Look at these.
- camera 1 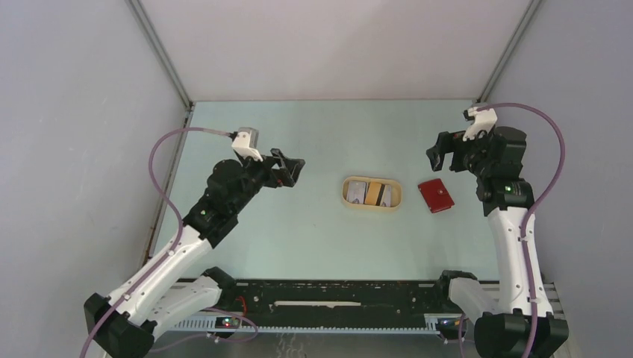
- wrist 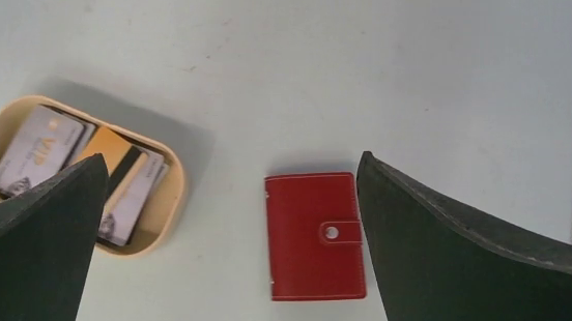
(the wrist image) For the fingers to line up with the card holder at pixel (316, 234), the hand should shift seven centimetres right.
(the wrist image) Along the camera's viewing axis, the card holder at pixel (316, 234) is thirty-eight centimetres out.
